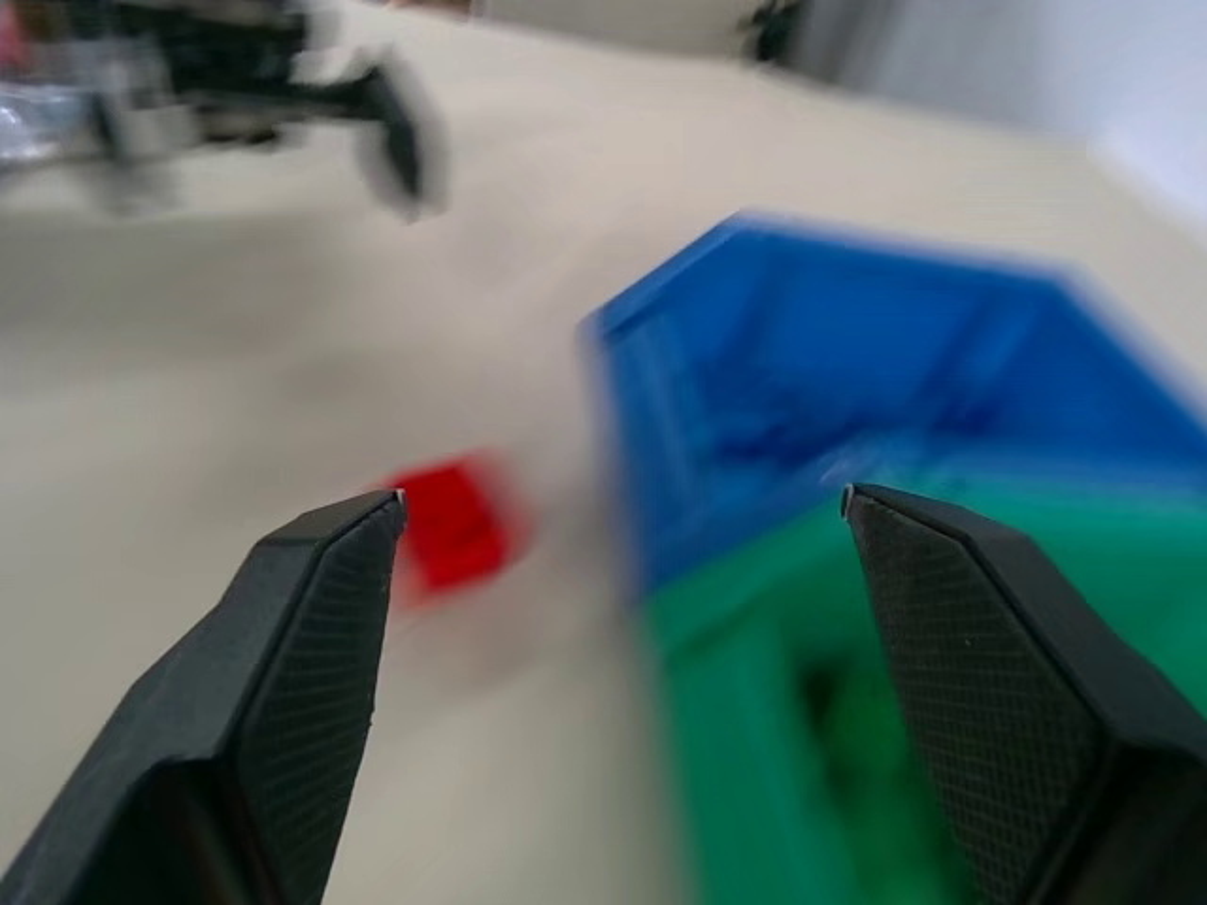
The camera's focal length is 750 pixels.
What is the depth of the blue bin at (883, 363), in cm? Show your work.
Actual size: about 16.9 cm
Opposite edges: (617, 418), (1093, 320)
Size in pixels = sqrt((1093 - 617)^2 + (418 - 320)^2) = 486 px
Distance from the camera = focal length * actual size / size in pixels = 750 * 16.9 / 486 = 26.1 cm
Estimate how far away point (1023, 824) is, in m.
0.06
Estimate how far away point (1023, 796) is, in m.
0.06
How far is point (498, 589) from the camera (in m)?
0.22
